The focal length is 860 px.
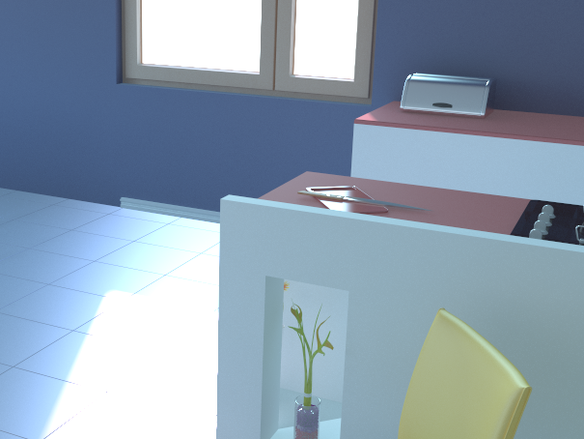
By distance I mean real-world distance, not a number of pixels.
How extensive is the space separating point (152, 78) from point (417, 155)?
178 centimetres

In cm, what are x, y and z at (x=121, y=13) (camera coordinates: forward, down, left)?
(467, -114, 95)

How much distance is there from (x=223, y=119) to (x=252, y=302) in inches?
98.2

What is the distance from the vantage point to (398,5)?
4040mm

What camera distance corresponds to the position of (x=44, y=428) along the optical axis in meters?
2.55

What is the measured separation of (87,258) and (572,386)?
8.72ft

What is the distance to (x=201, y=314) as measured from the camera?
3.46 meters

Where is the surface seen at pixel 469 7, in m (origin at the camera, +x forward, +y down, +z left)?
(3.92, -0.96, -0.80)

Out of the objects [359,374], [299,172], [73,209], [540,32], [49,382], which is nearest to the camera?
[359,374]

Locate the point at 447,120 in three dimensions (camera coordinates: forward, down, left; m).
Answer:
(3.67, -0.42, -0.65)

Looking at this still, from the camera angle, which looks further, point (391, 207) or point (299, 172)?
point (299, 172)

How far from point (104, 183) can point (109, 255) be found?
935 millimetres

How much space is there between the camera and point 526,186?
344 cm

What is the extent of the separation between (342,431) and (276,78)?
2.58 meters

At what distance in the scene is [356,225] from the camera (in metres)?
2.00

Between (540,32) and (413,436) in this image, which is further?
(540,32)

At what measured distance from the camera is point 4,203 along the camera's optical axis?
4.89 meters

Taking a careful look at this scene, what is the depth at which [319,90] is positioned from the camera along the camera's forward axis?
4.34 m

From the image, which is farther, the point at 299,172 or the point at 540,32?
the point at 299,172

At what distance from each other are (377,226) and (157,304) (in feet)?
5.77

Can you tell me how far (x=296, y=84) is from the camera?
437cm

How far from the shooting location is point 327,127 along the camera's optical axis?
432cm

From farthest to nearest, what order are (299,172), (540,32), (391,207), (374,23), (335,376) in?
(299,172)
(374,23)
(540,32)
(335,376)
(391,207)
